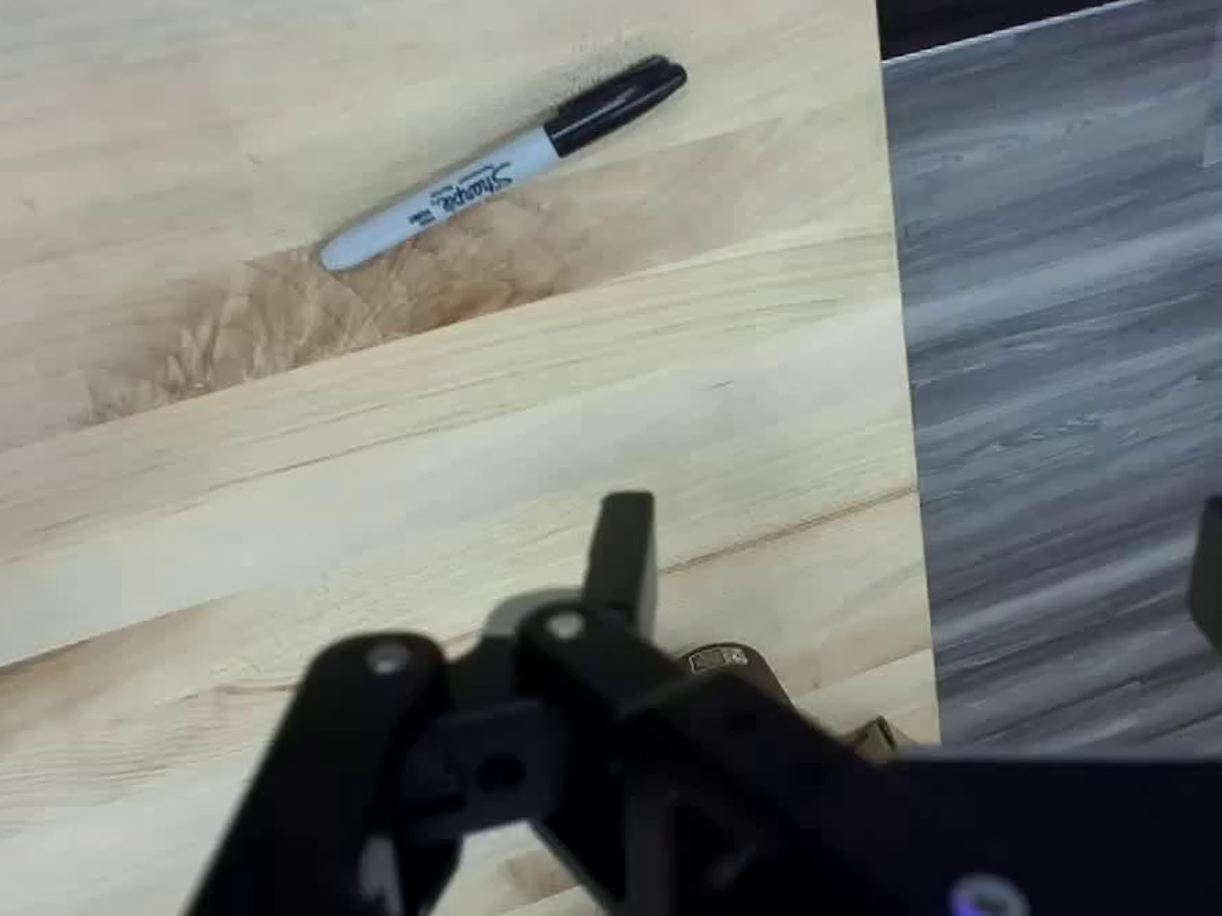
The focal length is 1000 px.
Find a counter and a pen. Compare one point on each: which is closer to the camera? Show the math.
Counter: at (133, 588), depth: about 38.7 cm
Pen: at (500, 164), depth: about 33.3 cm
Depths: 33.3 < 38.7
Closer: pen
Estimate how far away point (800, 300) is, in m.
0.405
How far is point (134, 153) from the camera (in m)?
0.312
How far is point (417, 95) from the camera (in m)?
0.326
